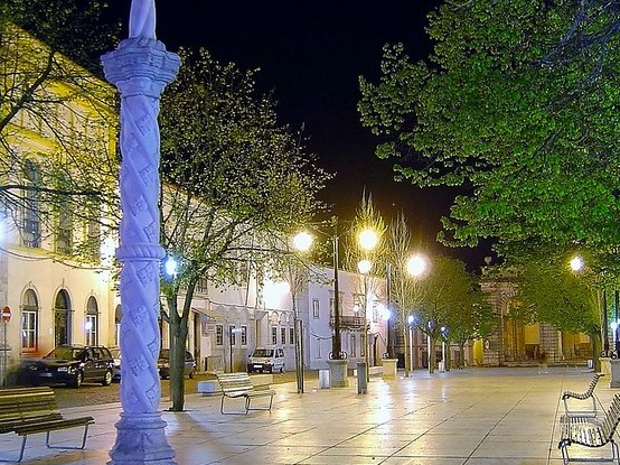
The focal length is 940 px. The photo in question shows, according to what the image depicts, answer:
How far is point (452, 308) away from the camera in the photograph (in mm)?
64679

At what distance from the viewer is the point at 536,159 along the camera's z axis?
37.3ft

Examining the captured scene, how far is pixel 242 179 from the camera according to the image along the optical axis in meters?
23.7

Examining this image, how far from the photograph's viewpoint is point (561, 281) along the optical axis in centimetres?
4514

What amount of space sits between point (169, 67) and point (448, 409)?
1553cm

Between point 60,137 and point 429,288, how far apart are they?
4702 cm

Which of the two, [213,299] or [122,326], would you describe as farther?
[213,299]

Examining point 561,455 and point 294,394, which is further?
point 294,394

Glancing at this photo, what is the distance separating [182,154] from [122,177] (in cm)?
1537

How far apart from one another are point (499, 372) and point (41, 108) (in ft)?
138

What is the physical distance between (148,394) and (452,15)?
9135 mm

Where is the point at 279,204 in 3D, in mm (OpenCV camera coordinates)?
(-779, -709, 23788)

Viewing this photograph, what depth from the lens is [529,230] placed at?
17254 mm

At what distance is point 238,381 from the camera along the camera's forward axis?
2334 centimetres

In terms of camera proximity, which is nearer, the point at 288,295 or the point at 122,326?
the point at 122,326

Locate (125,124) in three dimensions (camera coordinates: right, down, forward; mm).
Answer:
(-1784, -1041, 9126)

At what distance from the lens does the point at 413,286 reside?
58.5 m

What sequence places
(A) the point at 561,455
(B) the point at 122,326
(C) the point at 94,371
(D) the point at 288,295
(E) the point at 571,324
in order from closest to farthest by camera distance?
1. (B) the point at 122,326
2. (A) the point at 561,455
3. (C) the point at 94,371
4. (E) the point at 571,324
5. (D) the point at 288,295

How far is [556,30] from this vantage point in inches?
474

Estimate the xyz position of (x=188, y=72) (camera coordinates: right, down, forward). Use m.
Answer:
(-3.11, -4.10, 24.08)

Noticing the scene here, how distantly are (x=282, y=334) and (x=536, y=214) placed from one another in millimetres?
56968

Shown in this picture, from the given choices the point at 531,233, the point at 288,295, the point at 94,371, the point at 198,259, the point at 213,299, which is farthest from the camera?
the point at 288,295

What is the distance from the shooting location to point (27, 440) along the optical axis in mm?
15863
